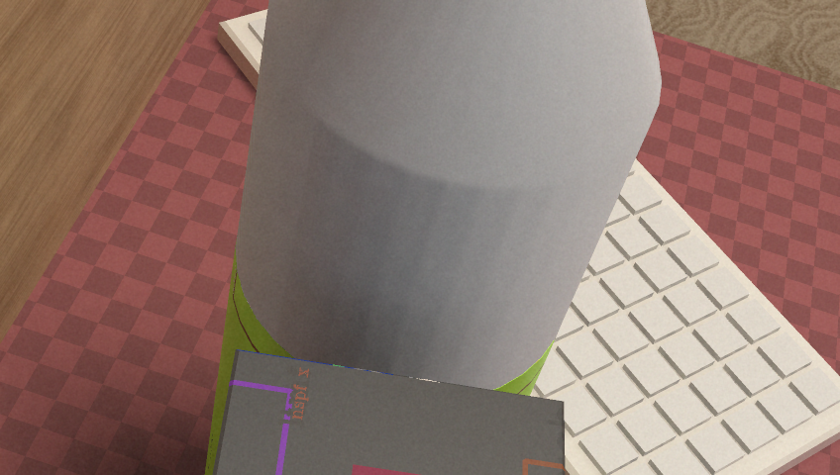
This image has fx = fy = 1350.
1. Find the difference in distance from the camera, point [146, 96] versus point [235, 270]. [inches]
9.4 in.
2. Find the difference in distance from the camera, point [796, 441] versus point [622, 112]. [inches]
9.5 in.
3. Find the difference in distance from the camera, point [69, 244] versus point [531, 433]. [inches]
10.0 in.
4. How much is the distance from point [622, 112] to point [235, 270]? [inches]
4.6 in.
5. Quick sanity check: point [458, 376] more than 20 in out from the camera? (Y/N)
N.
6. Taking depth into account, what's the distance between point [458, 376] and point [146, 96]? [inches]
12.1 in.
